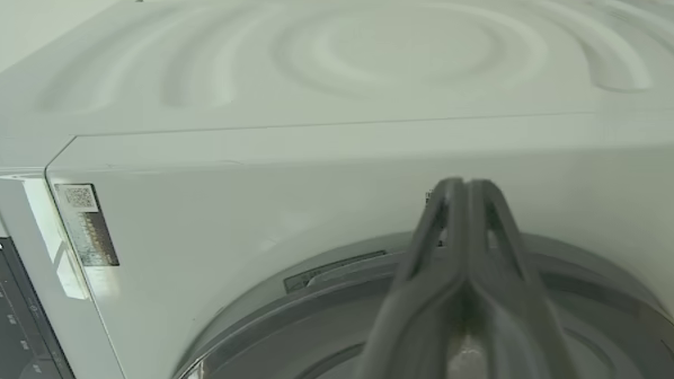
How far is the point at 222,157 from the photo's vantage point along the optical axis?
0.352 metres

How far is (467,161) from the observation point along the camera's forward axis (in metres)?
0.340

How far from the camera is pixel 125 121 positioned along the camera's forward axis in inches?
15.75

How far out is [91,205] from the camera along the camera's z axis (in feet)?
1.178

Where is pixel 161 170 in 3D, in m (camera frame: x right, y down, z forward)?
(-0.100, -0.012, 0.349)

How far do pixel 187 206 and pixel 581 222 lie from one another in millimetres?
252

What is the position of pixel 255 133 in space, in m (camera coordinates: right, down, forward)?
(-0.051, -0.036, 0.368)

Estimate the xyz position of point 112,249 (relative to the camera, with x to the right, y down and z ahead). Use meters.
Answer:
(-0.134, 0.035, 0.372)

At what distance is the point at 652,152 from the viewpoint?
1.083 feet

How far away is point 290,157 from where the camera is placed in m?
0.346

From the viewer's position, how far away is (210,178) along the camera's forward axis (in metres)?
0.349

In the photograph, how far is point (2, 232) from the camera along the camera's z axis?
372 mm

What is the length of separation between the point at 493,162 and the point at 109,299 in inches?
10.14

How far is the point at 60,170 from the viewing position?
35.4 cm

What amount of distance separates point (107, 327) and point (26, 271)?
6.1 centimetres
